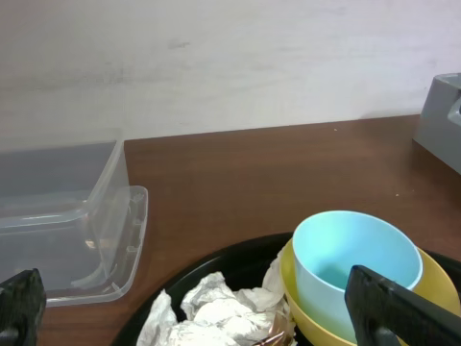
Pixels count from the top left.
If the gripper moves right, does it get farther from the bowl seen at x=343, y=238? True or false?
False.
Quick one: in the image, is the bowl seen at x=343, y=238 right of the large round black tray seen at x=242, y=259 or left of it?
Right.
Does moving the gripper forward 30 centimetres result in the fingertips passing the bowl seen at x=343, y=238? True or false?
True.
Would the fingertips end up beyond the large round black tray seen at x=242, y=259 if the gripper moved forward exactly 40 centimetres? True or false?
True.
